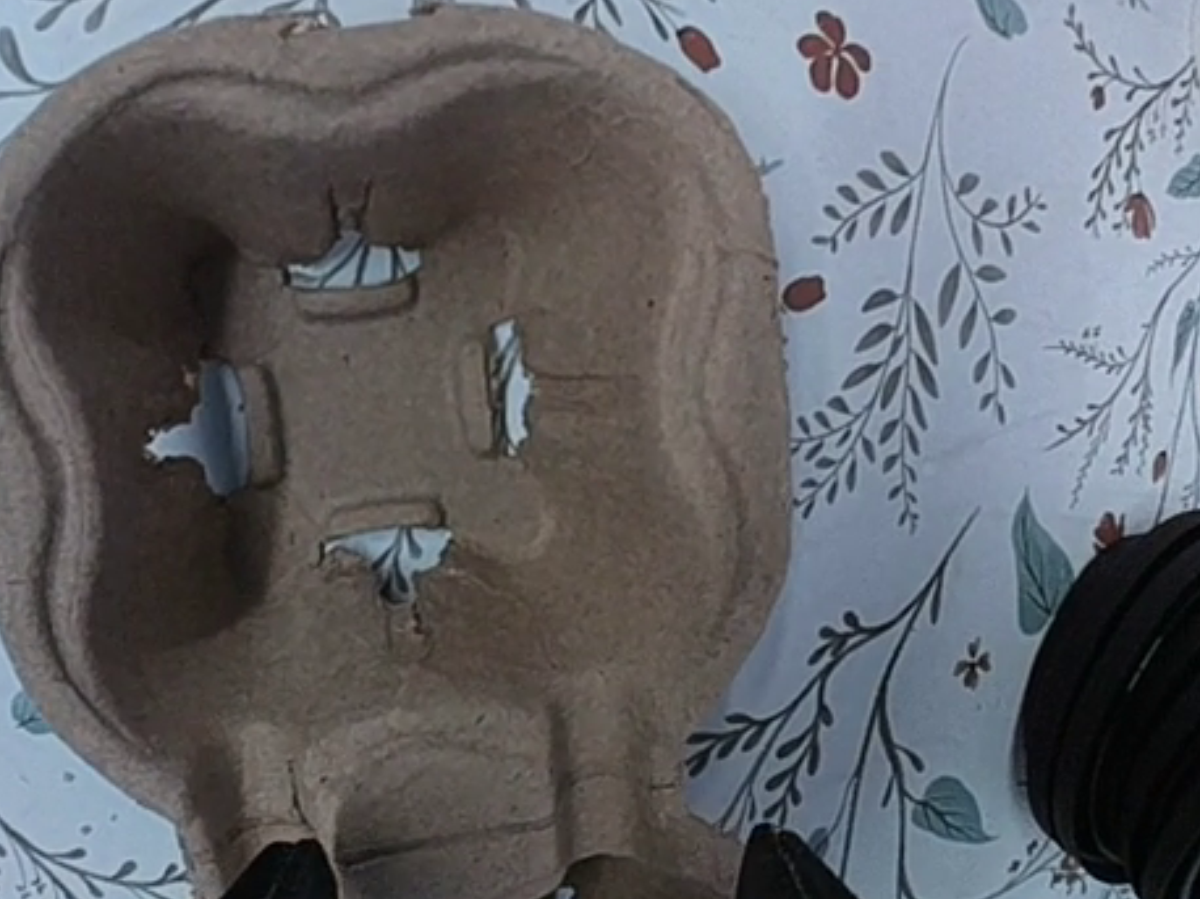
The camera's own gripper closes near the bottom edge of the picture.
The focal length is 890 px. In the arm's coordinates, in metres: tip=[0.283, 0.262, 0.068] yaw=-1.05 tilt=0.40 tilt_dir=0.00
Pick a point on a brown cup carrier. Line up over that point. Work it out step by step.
Brown cup carrier: pixel (470, 724)
Going straight down, the gripper lands at: (505, 820)
Error right in the picture ≈ -0.004 m
Error up in the picture ≈ 0.014 m
Picture right, in the arm's axes = (cos(yaw), sin(yaw)) = (cos(-1.05), sin(-1.05)) = (0.498, -0.867)
Picture up, in the arm's axes = (-sin(yaw), cos(yaw)) = (0.867, 0.498)
Move = error right * picture right + error up * picture up = -0.004 * (0.498, -0.867) + 0.014 * (0.867, 0.498) = (0.010, 0.010) m
New position = tip + move = (0.283, 0.262) + (0.010, 0.010) = (0.293, 0.272) m
Length of the move = sqrt(0.010^2 + 0.010^2) = 0.014 m
Lined up already (within 0.02 m)? 0.014 < 0.02, so yes
